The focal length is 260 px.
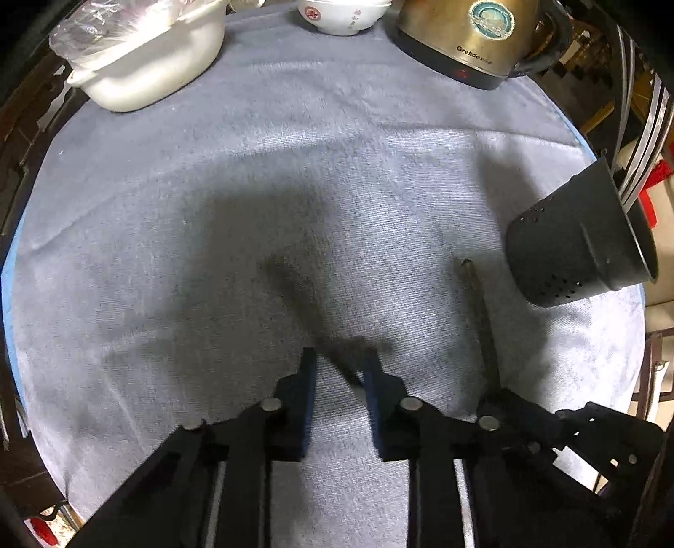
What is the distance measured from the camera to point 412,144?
16.3cm

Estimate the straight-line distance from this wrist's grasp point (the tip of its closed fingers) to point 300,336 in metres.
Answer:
0.021

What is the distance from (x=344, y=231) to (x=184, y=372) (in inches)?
4.70

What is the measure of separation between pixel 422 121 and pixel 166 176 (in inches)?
7.90

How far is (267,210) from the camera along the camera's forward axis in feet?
0.463

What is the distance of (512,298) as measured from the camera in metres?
0.148

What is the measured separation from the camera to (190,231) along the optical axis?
0.441 ft

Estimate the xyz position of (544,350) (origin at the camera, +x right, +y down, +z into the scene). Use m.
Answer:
(0.155, 0.045, 0.142)

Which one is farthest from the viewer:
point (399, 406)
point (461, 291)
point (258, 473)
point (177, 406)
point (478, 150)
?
point (478, 150)

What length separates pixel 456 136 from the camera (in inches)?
6.76

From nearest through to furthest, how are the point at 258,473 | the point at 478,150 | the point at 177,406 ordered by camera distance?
1. the point at 258,473
2. the point at 177,406
3. the point at 478,150

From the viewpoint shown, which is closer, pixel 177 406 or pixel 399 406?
pixel 399 406

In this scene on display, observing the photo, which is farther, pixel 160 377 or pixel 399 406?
pixel 160 377

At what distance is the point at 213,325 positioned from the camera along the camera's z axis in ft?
0.412

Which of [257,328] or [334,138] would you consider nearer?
[257,328]

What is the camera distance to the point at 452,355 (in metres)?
0.135

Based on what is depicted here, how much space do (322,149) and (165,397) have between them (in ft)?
0.593

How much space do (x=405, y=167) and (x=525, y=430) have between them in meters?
0.171

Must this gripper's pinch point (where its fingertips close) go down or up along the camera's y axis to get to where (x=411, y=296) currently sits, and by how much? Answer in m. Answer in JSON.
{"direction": "up", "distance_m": 0.031}

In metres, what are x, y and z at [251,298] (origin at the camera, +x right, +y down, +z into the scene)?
(-0.044, 0.005, 0.131)

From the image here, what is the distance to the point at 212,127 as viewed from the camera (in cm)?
15.1

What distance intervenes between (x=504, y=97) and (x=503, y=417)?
0.353 metres

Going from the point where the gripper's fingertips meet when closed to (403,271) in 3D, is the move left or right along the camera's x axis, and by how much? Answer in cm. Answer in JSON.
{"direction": "right", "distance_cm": 3.8}

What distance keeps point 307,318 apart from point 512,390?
0.473 feet

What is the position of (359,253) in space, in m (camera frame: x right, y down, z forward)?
(0.012, -0.020, 0.141)

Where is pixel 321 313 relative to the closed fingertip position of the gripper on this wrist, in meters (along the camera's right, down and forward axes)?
(-0.008, -0.022, 0.002)

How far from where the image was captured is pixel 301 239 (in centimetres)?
14.0
